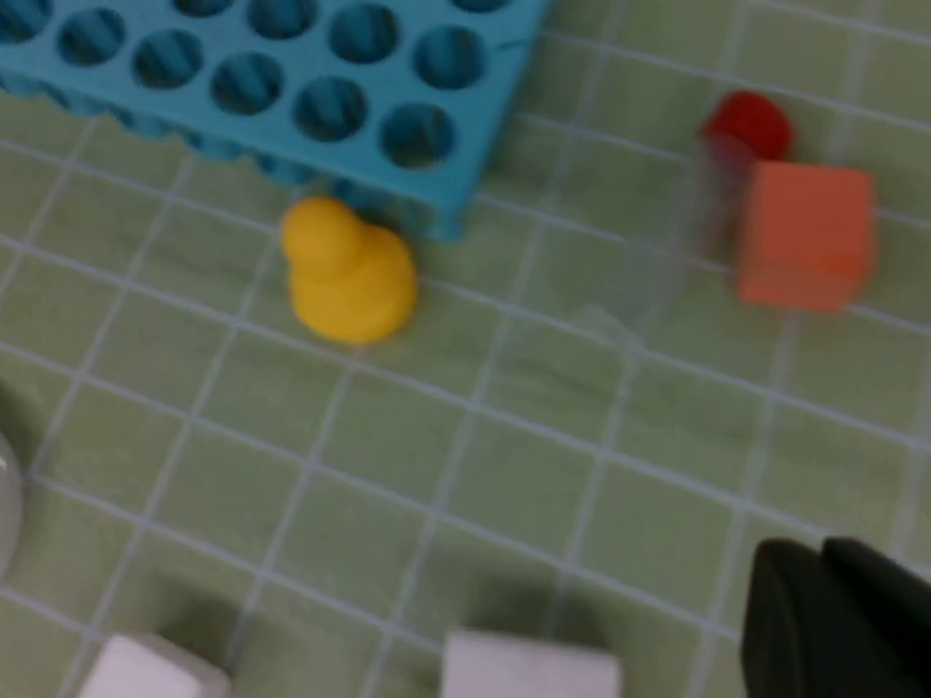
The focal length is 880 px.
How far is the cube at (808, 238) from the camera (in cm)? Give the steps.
Physical size ≈ 5.0 cm
Edges: (801, 306), (816, 166)
Size in pixels = √((816 − 801)² + (306 − 166)²) = 141 px
Depth = focal length × physical size ÷ size in pixels = 880 × 5.0 ÷ 141 = 31.2 cm
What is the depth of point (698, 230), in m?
0.345
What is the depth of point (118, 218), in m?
0.372
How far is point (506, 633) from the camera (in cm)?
30.3
